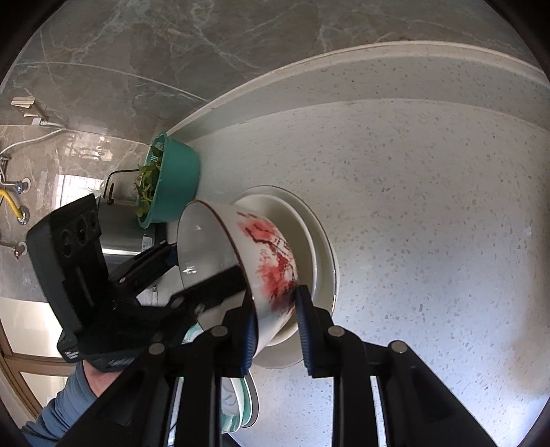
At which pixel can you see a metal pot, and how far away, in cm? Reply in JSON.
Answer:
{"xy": [124, 227], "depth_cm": 36.2}

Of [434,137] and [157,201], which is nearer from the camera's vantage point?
[434,137]

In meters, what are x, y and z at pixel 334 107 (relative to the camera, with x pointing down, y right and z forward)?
(-0.135, 0.061, 0.183)

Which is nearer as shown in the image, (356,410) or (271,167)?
(356,410)

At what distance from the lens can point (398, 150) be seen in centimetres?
14.1

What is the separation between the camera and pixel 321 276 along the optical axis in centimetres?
14.7

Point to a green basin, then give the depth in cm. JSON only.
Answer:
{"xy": [175, 182], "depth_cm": 32.4}

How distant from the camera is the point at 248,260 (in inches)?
3.85

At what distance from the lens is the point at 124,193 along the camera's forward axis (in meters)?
0.47

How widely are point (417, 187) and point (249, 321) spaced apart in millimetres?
148

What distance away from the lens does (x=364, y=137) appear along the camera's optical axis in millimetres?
161

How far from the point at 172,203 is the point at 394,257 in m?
0.34

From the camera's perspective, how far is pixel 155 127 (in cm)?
36.8

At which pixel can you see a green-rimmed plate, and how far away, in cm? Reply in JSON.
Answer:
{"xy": [246, 406], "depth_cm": 19.6}

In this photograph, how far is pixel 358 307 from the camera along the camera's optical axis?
0.508 feet

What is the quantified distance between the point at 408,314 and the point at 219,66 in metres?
0.29

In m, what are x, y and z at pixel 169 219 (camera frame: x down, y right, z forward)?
(-0.033, -0.200, 0.361)

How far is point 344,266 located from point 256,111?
223 mm

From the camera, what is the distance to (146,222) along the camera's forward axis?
332mm

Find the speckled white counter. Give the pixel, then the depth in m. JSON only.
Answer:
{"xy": [430, 206], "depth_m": 0.123}

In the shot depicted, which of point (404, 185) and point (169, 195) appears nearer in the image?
point (404, 185)
